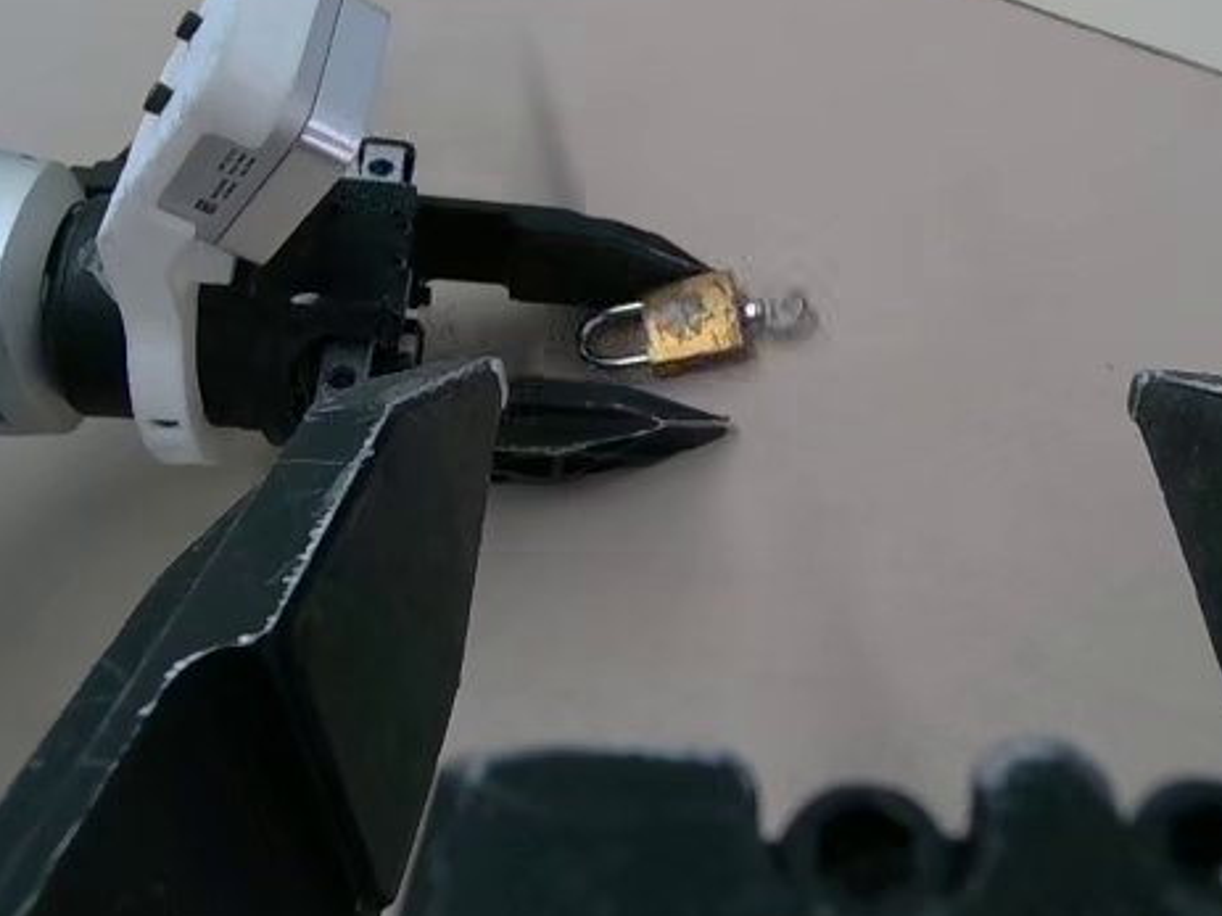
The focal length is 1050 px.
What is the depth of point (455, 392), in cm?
9.2
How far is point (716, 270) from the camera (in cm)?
25.9
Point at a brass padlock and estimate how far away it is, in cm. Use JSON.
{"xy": [698, 320], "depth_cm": 25.1}
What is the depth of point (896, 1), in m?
0.32
